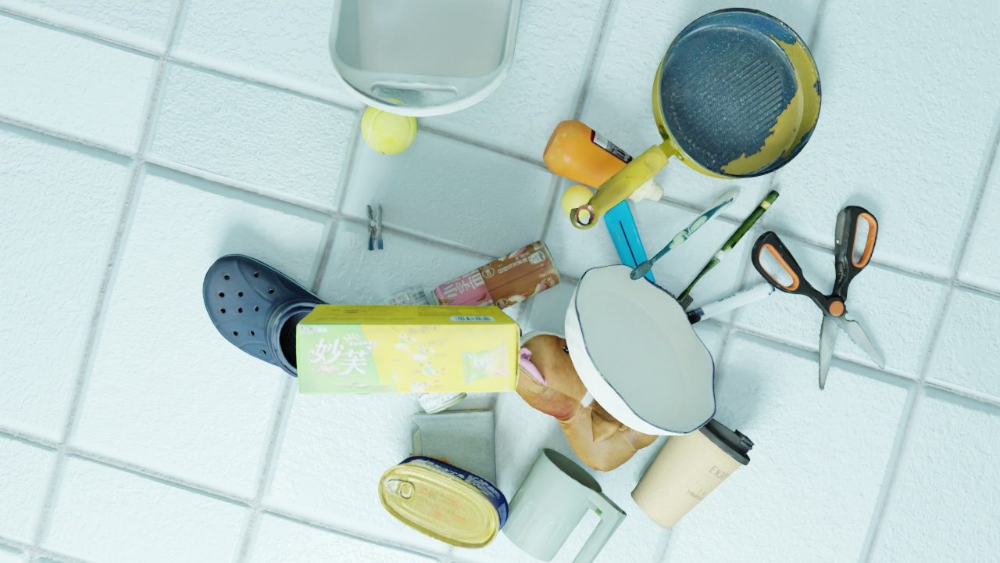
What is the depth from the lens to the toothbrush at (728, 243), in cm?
87.2
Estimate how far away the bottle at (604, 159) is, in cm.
84.8
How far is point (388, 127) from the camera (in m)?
0.808
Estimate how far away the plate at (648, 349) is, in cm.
78.6
